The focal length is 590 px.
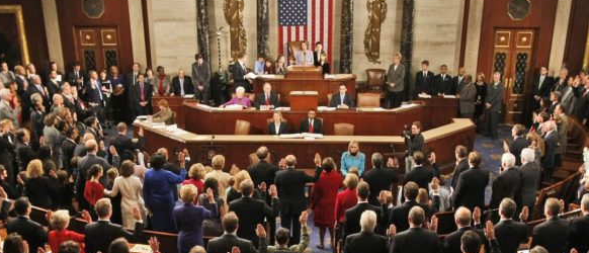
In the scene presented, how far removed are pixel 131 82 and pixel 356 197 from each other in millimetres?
8428

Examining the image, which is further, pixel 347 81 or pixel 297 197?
pixel 347 81

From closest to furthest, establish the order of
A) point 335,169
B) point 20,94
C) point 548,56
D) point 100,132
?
point 335,169
point 100,132
point 20,94
point 548,56

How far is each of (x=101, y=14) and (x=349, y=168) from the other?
351 inches

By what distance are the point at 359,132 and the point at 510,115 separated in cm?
551

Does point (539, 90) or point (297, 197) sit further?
point (539, 90)

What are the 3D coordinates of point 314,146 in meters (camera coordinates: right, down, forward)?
(0.33, 0.33, 9.78)

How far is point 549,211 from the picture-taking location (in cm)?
525

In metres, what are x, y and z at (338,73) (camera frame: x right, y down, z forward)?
(1.10, -1.32, 14.71)

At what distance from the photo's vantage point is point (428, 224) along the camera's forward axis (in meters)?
6.62

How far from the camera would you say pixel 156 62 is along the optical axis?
14597mm

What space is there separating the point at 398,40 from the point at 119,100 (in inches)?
265

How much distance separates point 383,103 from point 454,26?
8.28 feet

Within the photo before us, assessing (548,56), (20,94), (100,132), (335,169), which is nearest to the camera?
(335,169)

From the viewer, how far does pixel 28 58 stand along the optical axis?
14472mm

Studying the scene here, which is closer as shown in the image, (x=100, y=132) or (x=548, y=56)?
(x=100, y=132)

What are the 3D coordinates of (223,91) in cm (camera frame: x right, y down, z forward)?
(-171, -83, 1420)

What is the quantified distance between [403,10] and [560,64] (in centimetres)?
395

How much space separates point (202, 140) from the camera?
32.2 ft

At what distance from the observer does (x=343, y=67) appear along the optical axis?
47.3 ft

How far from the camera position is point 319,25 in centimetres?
1436

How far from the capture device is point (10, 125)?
8.75 meters

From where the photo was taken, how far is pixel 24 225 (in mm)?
5284
